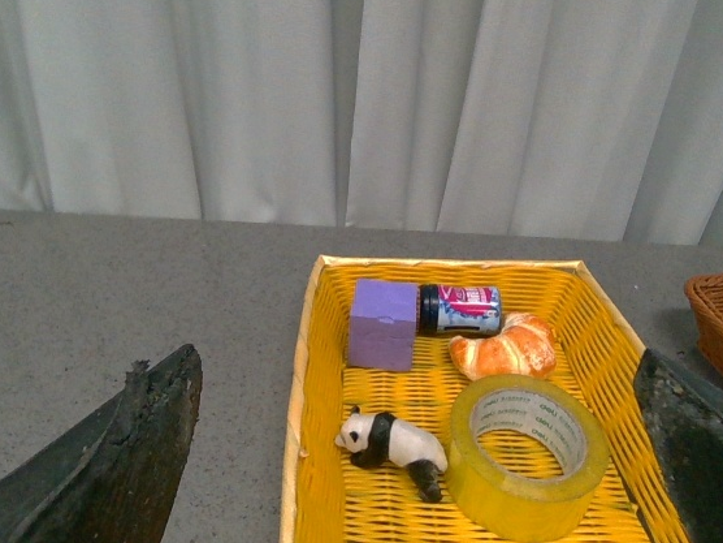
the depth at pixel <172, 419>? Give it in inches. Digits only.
3.4
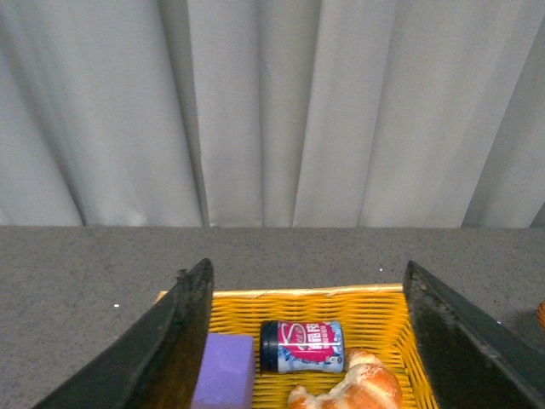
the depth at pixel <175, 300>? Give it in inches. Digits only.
3.1
